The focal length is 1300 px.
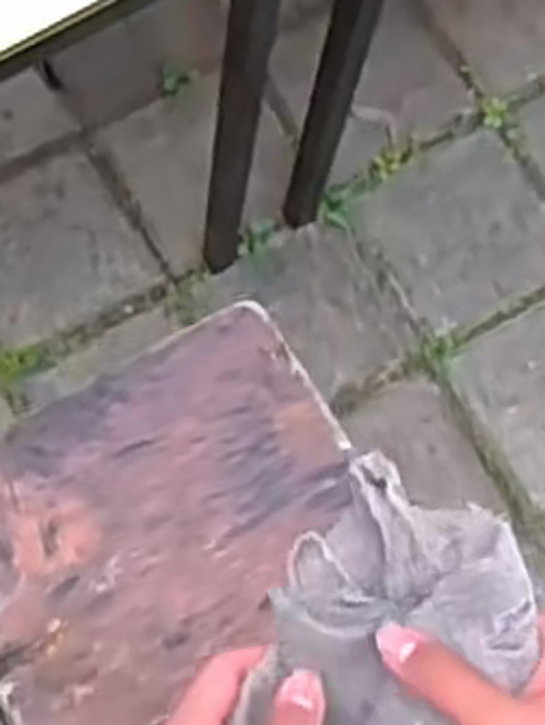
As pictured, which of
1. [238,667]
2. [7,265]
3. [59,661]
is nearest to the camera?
[238,667]

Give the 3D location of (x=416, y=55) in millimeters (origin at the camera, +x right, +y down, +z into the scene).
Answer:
(173, -375, 1613)

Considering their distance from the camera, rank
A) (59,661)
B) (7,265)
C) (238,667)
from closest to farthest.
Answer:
(238,667) → (59,661) → (7,265)

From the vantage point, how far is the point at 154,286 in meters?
1.507

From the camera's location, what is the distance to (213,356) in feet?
3.166

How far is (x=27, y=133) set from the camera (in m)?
1.539

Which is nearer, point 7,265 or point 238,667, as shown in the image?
point 238,667

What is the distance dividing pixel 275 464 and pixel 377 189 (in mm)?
656

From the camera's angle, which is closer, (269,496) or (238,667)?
(238,667)

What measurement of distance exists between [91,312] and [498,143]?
520 mm

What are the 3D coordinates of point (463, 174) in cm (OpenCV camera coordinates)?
(22.2, -22.1, 155.7)

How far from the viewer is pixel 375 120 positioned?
5.092 ft

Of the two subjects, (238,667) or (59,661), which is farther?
(59,661)

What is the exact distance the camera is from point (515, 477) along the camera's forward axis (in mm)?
1475

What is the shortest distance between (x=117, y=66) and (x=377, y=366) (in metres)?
0.470

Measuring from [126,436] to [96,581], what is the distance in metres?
0.108

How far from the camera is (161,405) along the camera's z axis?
957mm

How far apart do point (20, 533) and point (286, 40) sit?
0.828 m

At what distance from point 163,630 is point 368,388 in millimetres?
601

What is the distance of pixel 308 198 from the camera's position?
4.891 feet

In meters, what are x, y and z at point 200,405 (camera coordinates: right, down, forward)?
(-0.054, 0.032, 0.958)

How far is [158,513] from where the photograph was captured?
937mm

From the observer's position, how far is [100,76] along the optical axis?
1539 millimetres
